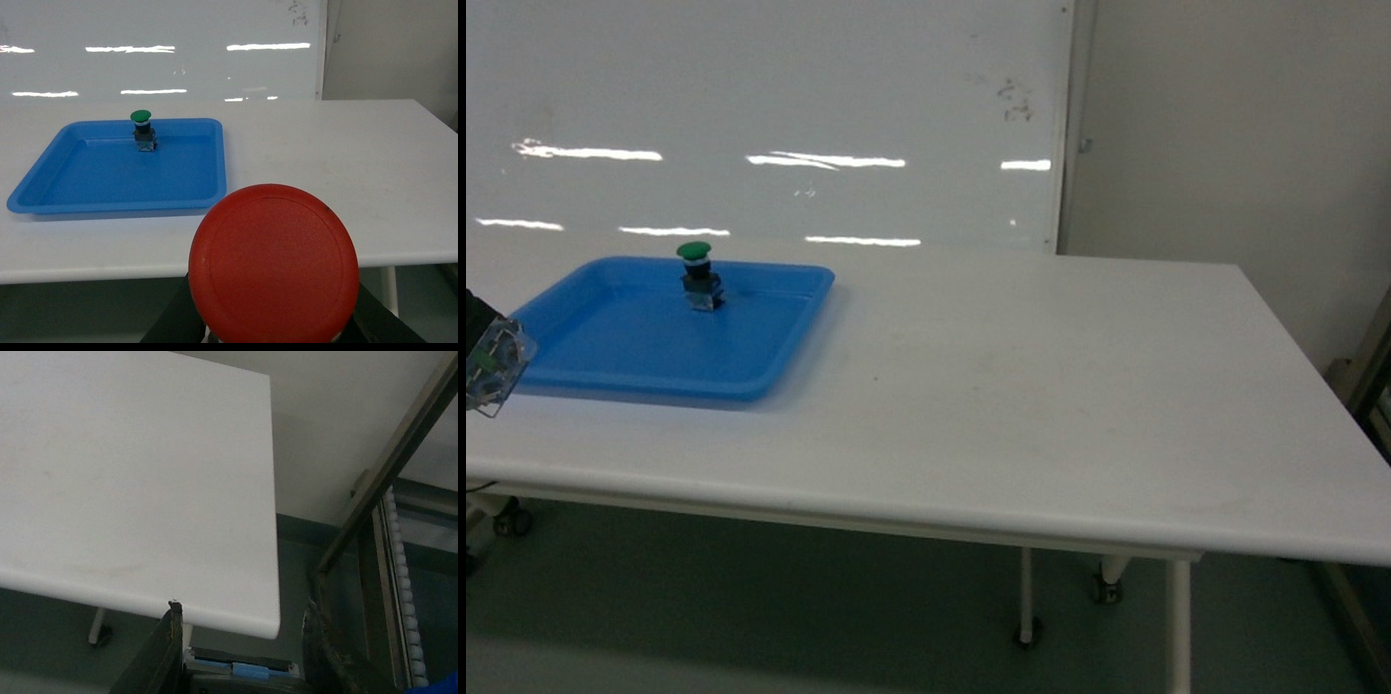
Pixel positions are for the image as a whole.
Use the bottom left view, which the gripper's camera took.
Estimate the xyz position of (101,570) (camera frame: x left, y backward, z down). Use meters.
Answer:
(0.116, -0.379, 0.044)

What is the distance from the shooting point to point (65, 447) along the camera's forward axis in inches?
18.95

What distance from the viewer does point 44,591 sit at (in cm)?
36.0

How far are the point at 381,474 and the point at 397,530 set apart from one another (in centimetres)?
19.3

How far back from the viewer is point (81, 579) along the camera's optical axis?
0.367 metres

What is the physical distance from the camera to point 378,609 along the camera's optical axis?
3.429 ft

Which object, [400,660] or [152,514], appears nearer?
[152,514]

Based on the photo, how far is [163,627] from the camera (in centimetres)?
8.4

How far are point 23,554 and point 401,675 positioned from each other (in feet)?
2.813

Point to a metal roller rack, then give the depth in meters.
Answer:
(401, 581), 1.087 meters

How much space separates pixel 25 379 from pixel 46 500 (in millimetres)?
231

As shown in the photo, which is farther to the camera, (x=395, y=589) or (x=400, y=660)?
(x=395, y=589)

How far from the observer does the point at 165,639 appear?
0.081 meters

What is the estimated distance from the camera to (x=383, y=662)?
3.198 ft

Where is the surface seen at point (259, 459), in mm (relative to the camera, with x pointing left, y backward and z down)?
(-38, -556, -80)

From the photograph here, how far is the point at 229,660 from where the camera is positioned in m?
0.093

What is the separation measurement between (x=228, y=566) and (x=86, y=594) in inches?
5.42

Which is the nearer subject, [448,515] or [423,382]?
[423,382]
